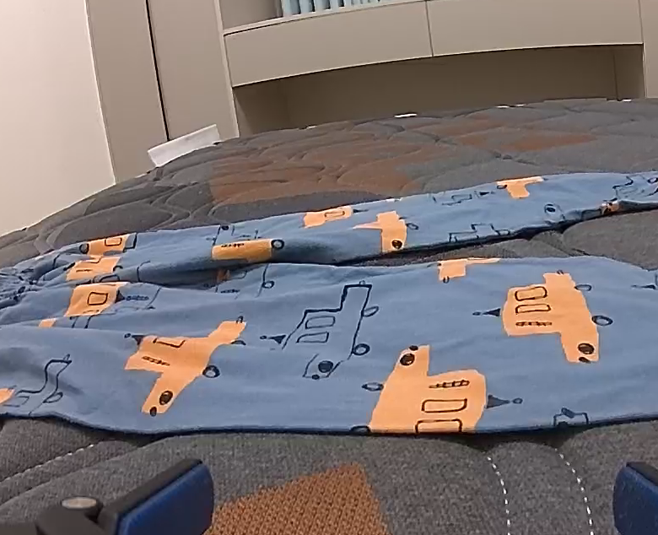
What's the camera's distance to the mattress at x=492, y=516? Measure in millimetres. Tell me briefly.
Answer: Estimated at 170 mm.
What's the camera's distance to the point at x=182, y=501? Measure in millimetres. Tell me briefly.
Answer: Maybe 113 mm.
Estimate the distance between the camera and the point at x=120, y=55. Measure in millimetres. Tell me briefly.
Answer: About 2035 mm from the camera.
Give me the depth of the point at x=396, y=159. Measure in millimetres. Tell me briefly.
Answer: Roughly 834 mm.
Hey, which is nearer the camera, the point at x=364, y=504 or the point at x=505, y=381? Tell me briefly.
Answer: Closer: the point at x=364, y=504
